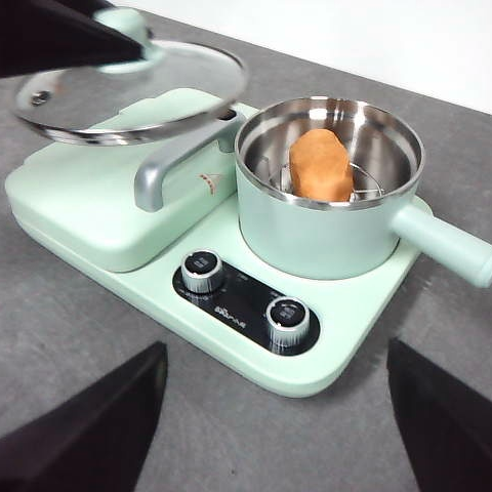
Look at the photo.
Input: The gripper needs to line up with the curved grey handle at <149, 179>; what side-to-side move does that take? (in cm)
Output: That's 10.6 centimetres to the left.
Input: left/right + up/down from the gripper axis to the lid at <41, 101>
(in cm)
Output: The in-plane displacement from the gripper axis to the lid at <41, 101> amounts to 19.2 centimetres to the left and 4.3 centimetres up.
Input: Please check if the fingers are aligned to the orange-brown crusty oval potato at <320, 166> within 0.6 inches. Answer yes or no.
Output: No
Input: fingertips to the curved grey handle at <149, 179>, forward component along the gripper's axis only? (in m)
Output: 0.271 metres ahead.
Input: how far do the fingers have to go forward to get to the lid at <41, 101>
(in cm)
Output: 29.2 centimetres along the approach axis.
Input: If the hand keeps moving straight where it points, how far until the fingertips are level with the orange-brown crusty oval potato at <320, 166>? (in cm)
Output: 26.3 centimetres more.
